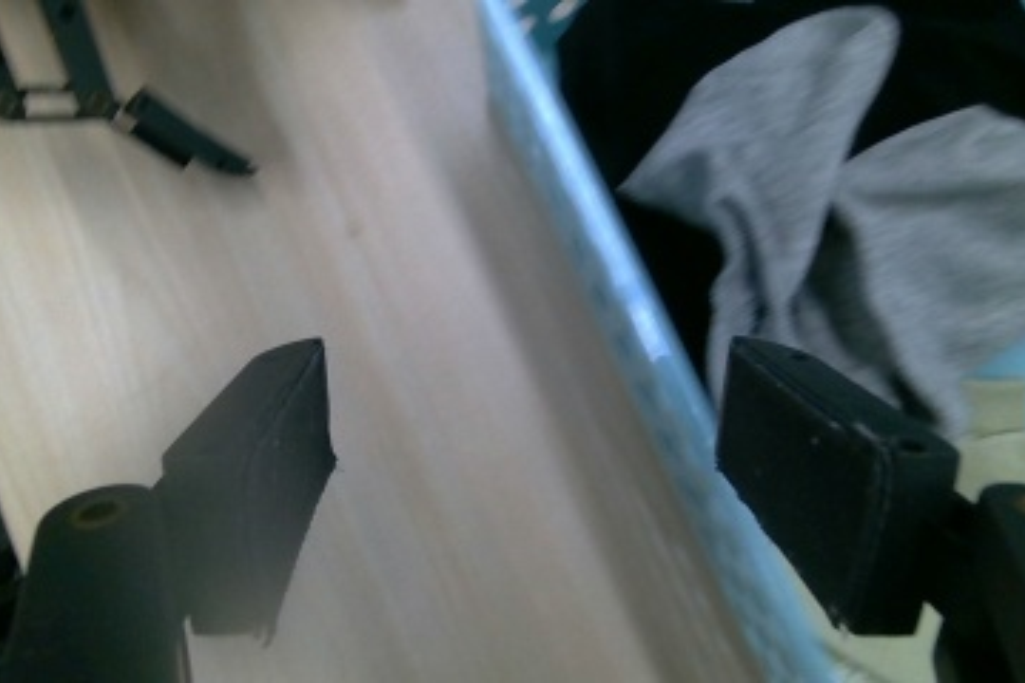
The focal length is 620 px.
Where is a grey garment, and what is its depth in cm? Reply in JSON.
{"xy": [898, 249], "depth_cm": 16.0}
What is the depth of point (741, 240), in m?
0.168
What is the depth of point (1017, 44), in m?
0.189
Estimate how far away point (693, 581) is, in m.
0.195
